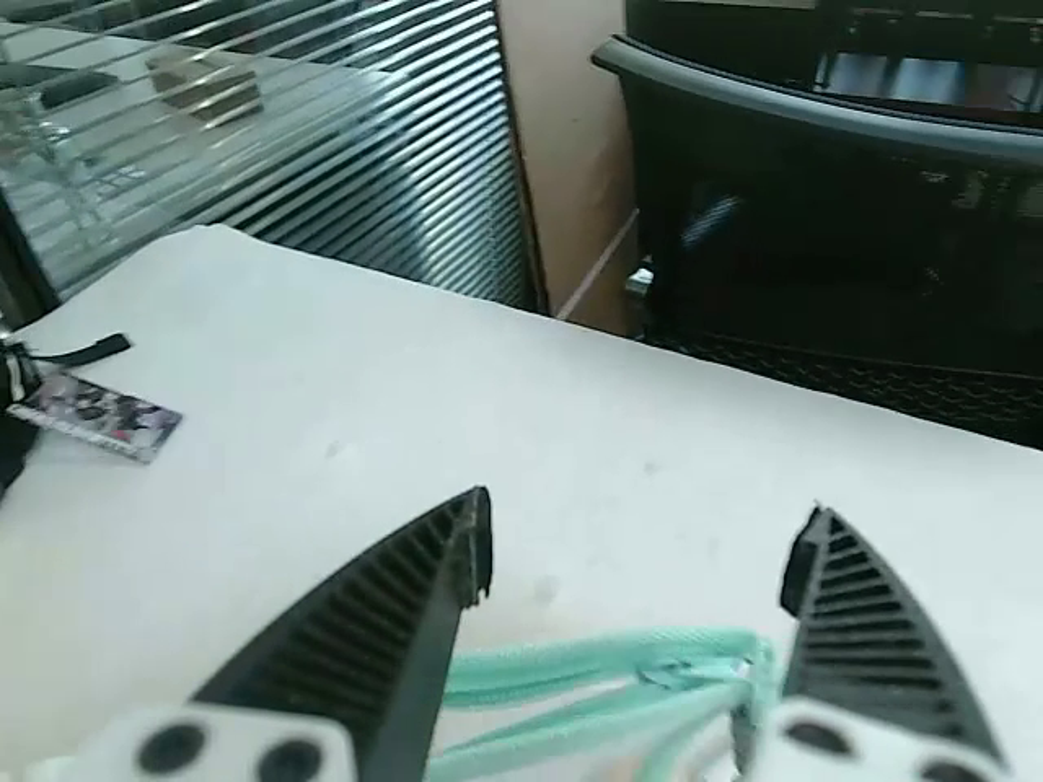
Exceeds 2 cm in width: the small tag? yes
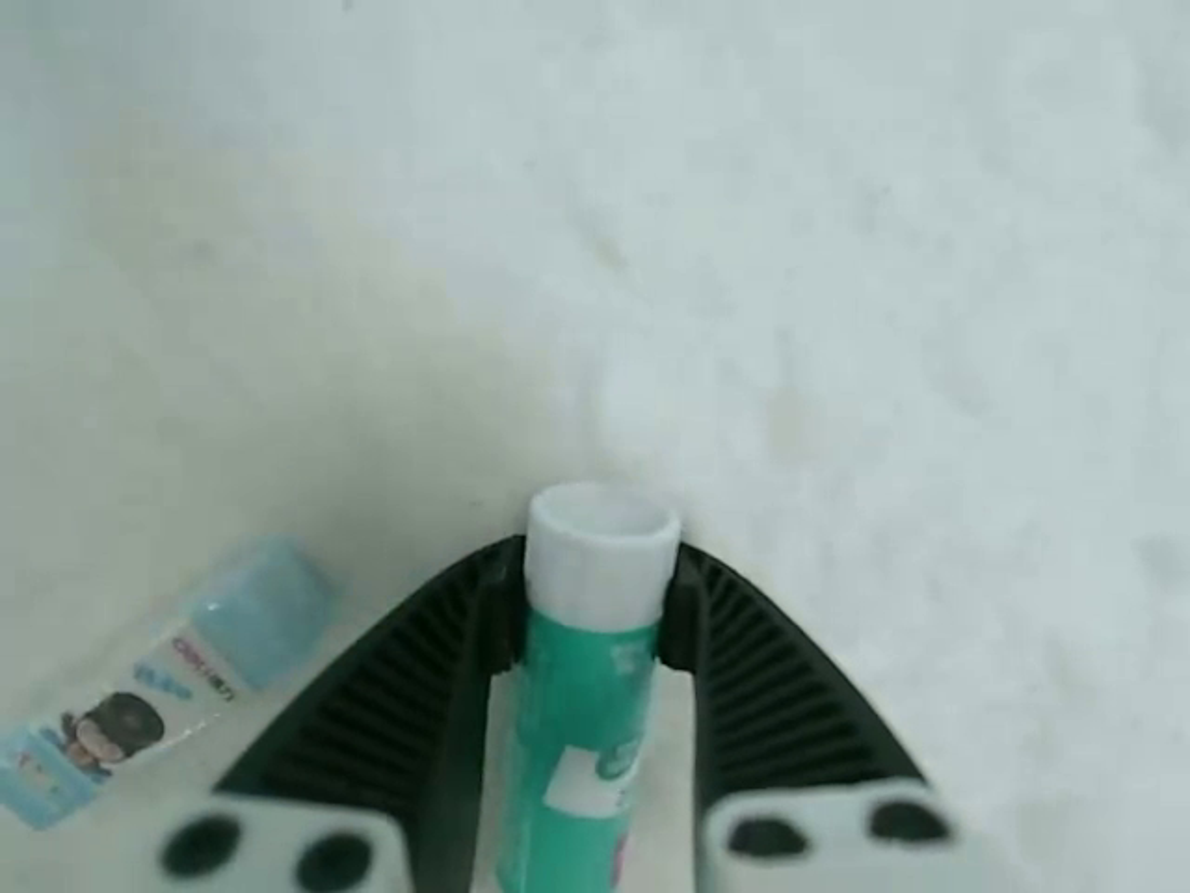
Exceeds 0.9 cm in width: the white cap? yes
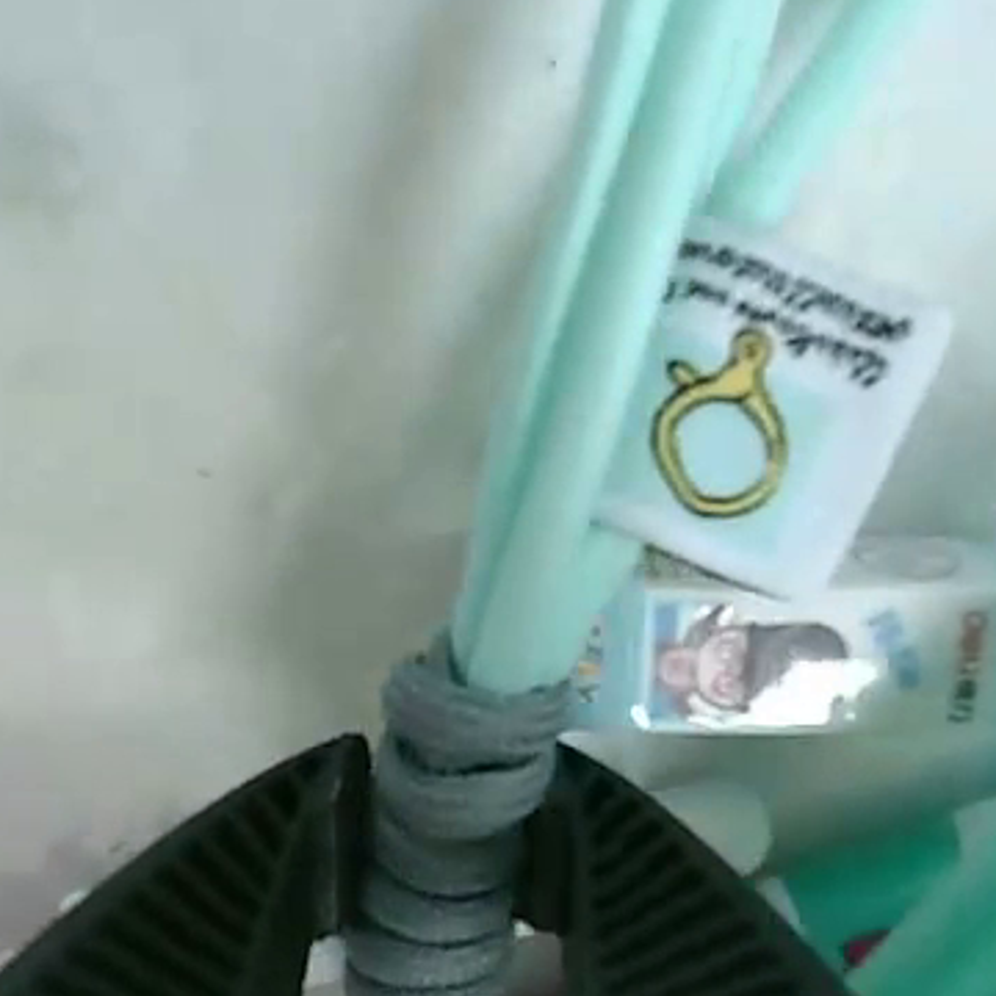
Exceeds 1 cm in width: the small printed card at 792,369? yes
